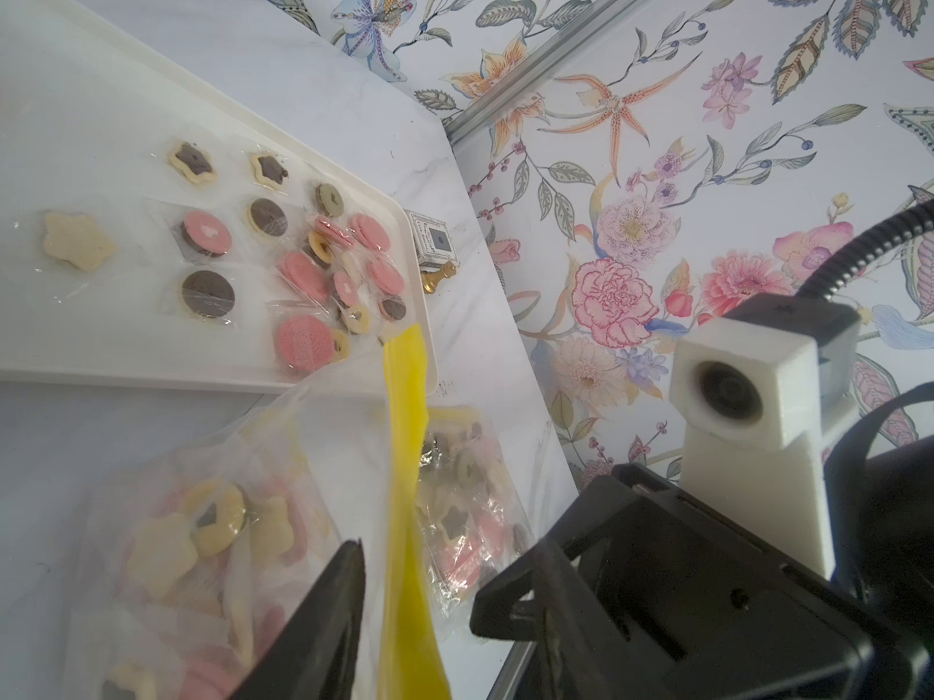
What two moves in the plane normal to the approach direction would put the TCP in line with the white tray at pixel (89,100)? left: 8.8 inches; up: 4.1 inches
How far ahead of your fingertips is the white tray, counting only the way the gripper faces? around 8.6 inches
